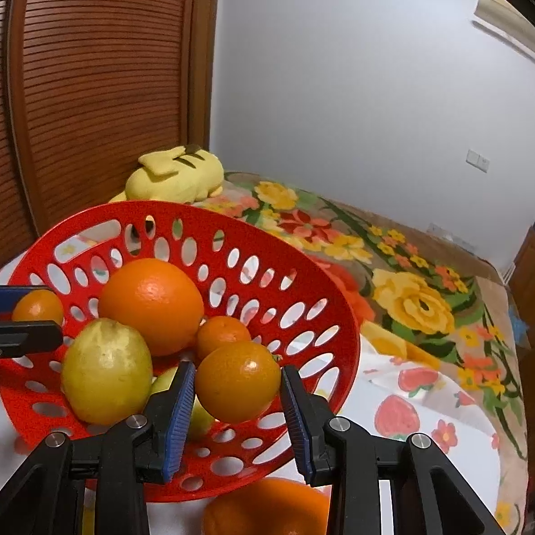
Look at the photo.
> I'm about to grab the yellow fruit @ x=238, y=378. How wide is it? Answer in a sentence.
The width across the yellow fruit @ x=238, y=378 works out to 0.036 metres.
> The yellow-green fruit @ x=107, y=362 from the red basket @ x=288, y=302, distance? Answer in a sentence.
A string stretched from the yellow-green fruit @ x=107, y=362 to the red basket @ x=288, y=302 would measure 0.140 metres.
